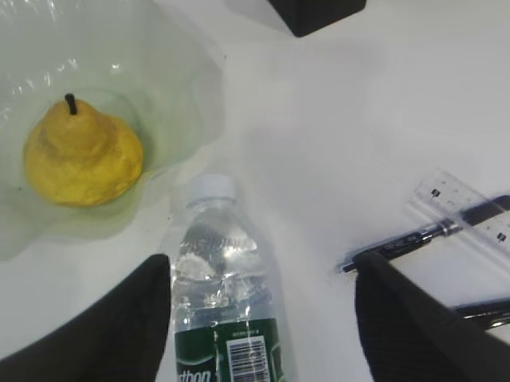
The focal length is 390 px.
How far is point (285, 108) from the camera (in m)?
0.32
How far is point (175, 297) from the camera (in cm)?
22.9
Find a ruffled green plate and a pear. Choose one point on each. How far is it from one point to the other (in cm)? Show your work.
Ruffled green plate: pixel (180, 95), depth ≈ 29.7 cm
Pear: pixel (82, 156), depth ≈ 23.4 cm
Difference across the image ≈ 6.8 cm
Depth difference = 29.7 - 23.4 = 6.3 cm
Distance = sqrt(difference across the image^2 + depth difference^2) = sqrt(6.8^2 + 6.3^2) = 9.3 cm
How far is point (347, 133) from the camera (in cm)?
31.2
